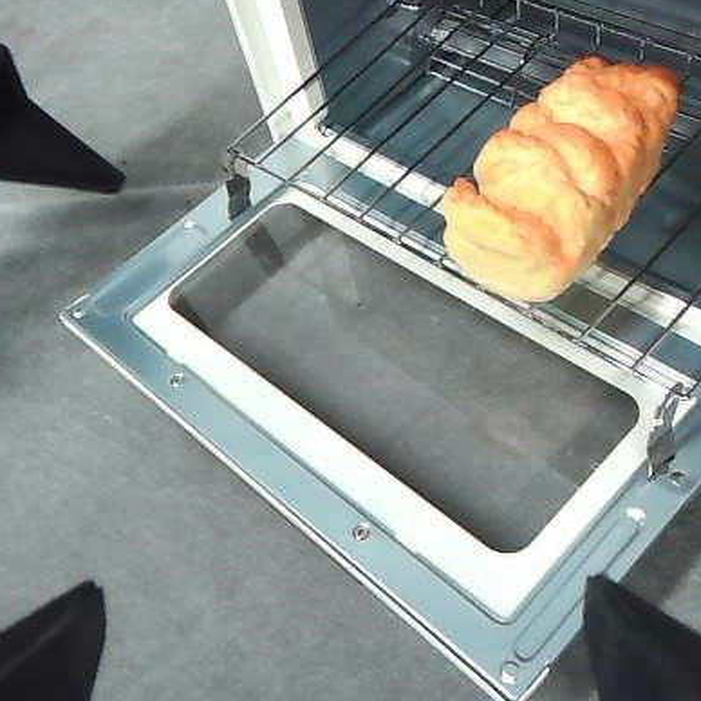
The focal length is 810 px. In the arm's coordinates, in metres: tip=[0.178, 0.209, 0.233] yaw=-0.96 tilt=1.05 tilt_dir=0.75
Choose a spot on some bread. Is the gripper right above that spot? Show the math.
Bread: pixel (559, 168)
Spot straight below the gripper: below the image
Offset right in the image ≈ 0.062 m
Offset up in the image ≈ 0.212 m
Image right, in the arm's axes = (cos(yaw), sin(yaw)) = (cos(-0.96), sin(-0.96)) = (0.574, -0.819)
Image up, in the arm's axes = (-sin(yaw), cos(yaw)) = (0.819, 0.574)
Move = offset right × image right + offset up × image up = 0.062 × (0.574, -0.819) + 0.212 × (0.819, 0.574) = (0.209, 0.071) m
Target = tip + move = (0.178, 0.209) + (0.209, 0.071) = (0.387, 0.280) m
Length of the move = √(0.209² + 0.071²) = 0.221 m
Lined up (within 0.02 m)? 0.221 ≥ 0.02, so no
